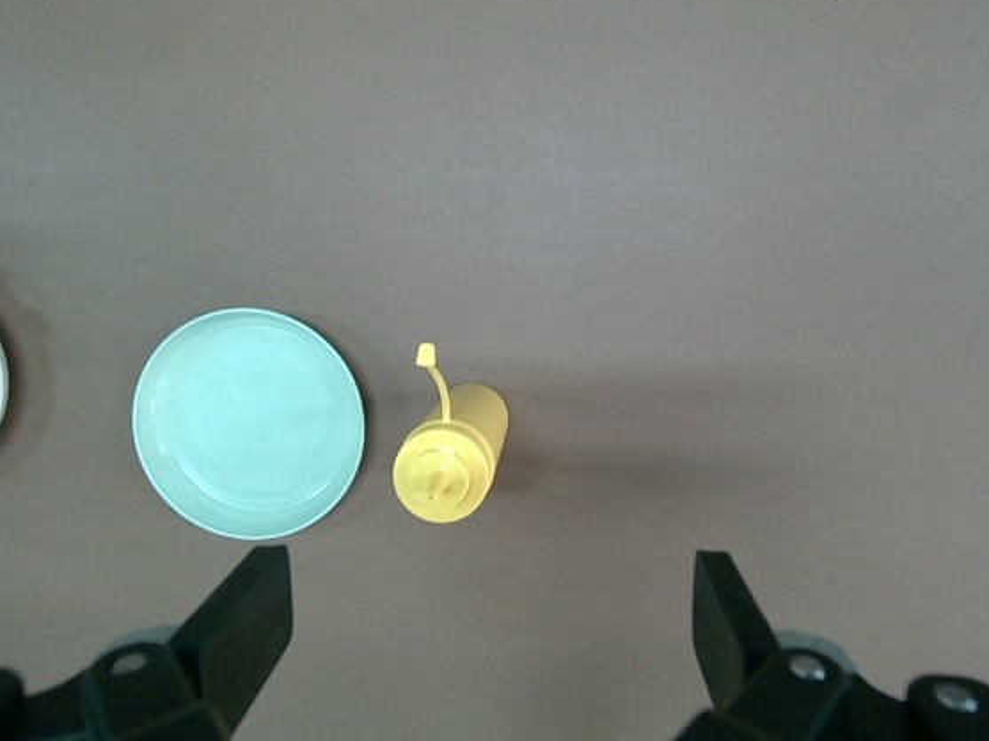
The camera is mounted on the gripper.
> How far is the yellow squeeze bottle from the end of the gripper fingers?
around 0.268 meters
